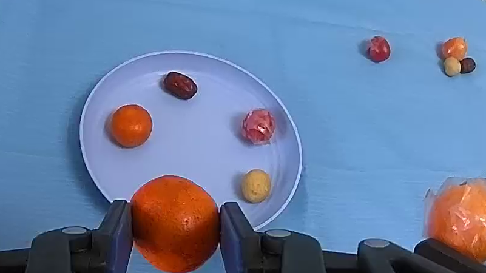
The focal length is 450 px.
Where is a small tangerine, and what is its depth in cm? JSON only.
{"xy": [129, 125], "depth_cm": 37.9}
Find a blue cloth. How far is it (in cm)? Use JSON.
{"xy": [313, 13], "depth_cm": 56.0}
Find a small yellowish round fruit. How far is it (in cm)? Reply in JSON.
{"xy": [255, 184], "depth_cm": 37.0}
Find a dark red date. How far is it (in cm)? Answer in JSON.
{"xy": [179, 85], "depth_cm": 42.7}
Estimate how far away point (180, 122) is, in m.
0.418
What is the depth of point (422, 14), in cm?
61.1
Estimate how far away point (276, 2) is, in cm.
56.1
